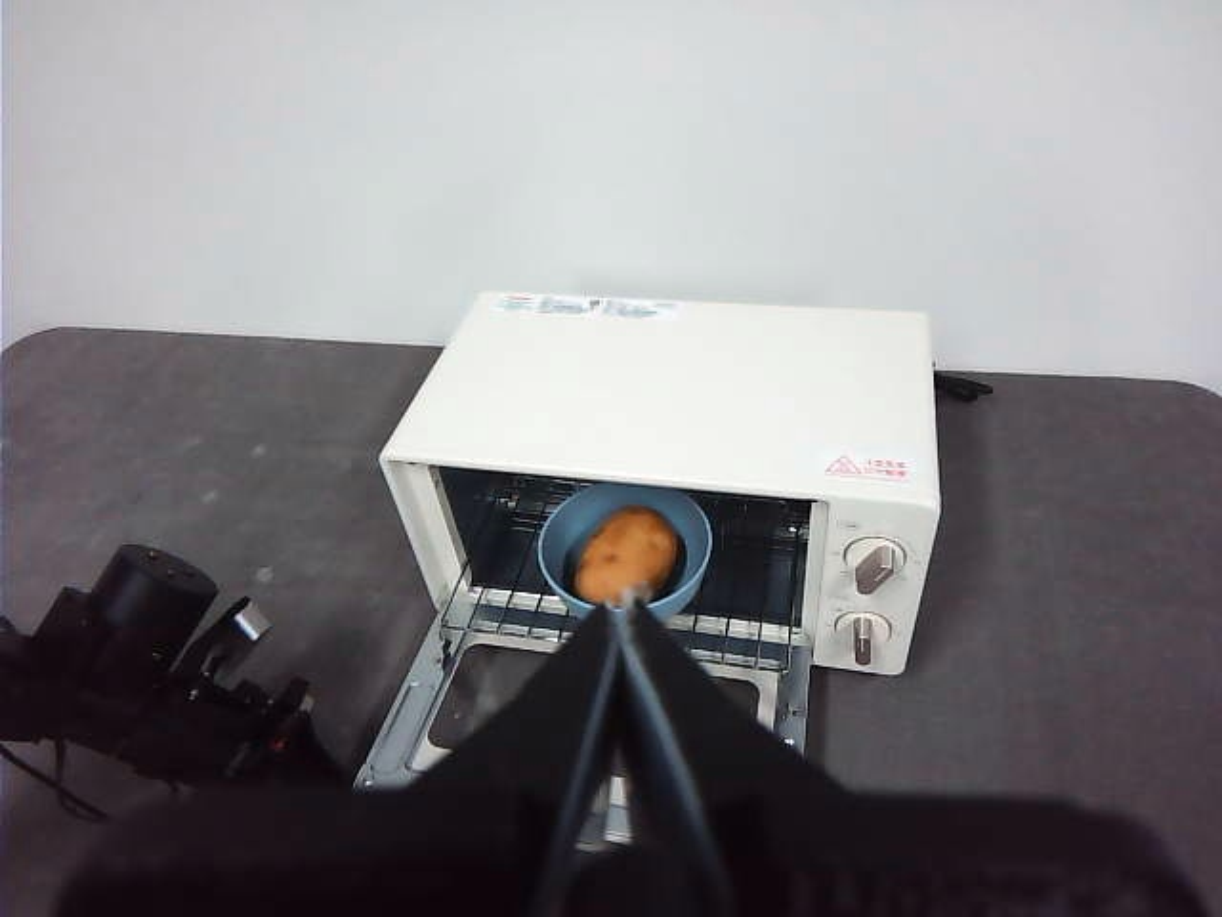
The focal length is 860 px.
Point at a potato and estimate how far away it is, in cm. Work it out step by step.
Location: (631, 553)
Edge pixels: (590, 540), (667, 579)
Apparent span = √((667 − 590)² + (579 − 540)²) = 86 px
True span ≈ 5.9 cm
Depth = focal length × true span ÷ apparent span = 860 × 5.9 ÷ 86 = 59.0 cm
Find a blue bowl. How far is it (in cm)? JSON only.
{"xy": [575, 520], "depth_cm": 60.7}
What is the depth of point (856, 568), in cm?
55.0
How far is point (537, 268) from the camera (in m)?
0.900
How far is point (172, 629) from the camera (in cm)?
47.7
